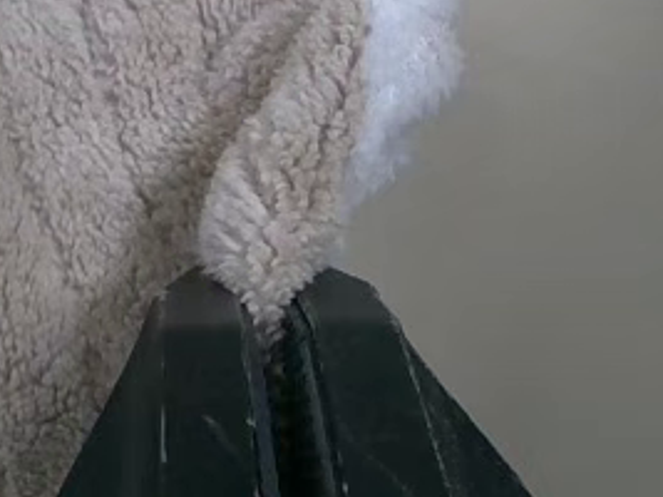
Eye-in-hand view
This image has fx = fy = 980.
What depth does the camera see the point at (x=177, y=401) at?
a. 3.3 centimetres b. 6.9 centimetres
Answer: b
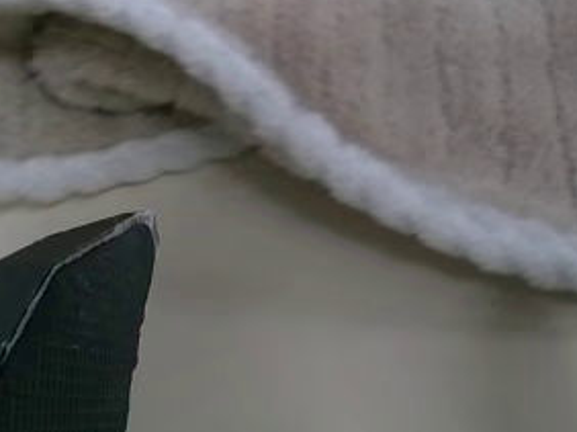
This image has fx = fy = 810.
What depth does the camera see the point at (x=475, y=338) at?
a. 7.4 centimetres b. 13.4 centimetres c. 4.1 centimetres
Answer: b
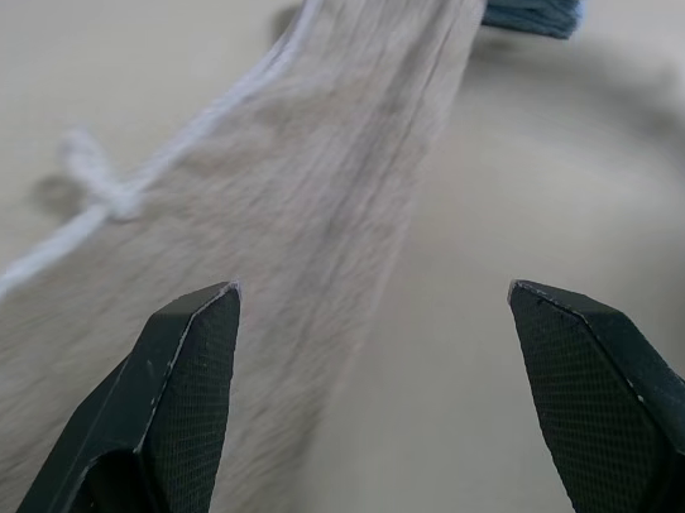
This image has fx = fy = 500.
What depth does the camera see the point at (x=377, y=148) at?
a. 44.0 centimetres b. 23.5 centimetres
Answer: b
